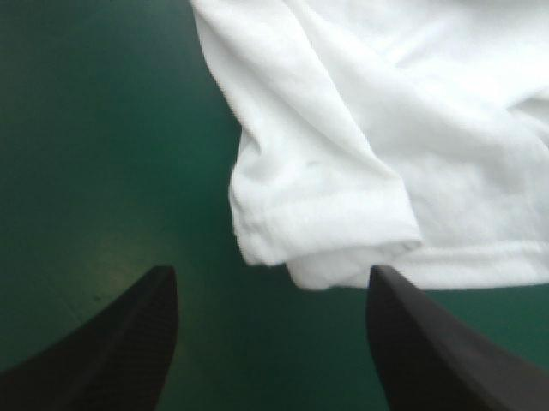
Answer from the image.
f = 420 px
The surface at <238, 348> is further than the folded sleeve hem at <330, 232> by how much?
Measured from the camera, the surface at <238, 348> sits behind the folded sleeve hem at <330, 232> by 2.4 centimetres.

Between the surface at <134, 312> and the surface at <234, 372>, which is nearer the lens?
When the surface at <234, 372> and the surface at <134, 312> are compared by distance to the camera, the closer is the surface at <134, 312>.

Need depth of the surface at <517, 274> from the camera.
The distance from the camera to the surface at <517, 274> is 17.2 centimetres.

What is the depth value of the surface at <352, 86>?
The surface at <352, 86> lies at roughly 15.9 centimetres from the camera.

